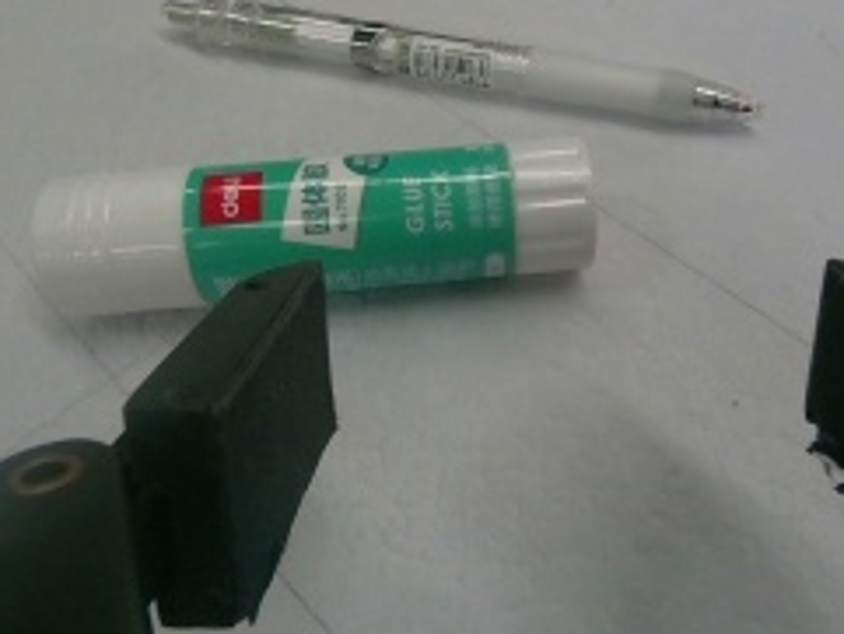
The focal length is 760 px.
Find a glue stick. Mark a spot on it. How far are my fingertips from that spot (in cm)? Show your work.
Where the fingertips would meet: at (563, 312), depth ≈ 11.2 cm
Glue stick: at (152, 239), depth ≈ 12.9 cm
Ahead = object depth − fingertip depth = 12.9 − 11.2 = 1.7 cm
Right of the fingertips ≈ -6.8 cm
Down from the fingertips ≈ -1.1 cm
Distance = √(ahead² + right² + down²) = √(1.7² + (-6.8)² + (-1.1)²) = 7.1 cm
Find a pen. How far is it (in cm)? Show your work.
Pixel: (239, 22)
Opposite edges: (165, 11), (755, 111)
Apparent span = √((755 − 165)² + (111 − 11)²) = 598 px
Physical span ≈ 14.7 cm
Depth = focal length × physical span ÷ apparent span = 760 × 14.7 ÷ 598 = 18.7 cm
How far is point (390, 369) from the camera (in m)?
0.14
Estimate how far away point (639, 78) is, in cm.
17.5
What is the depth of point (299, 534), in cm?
12.1
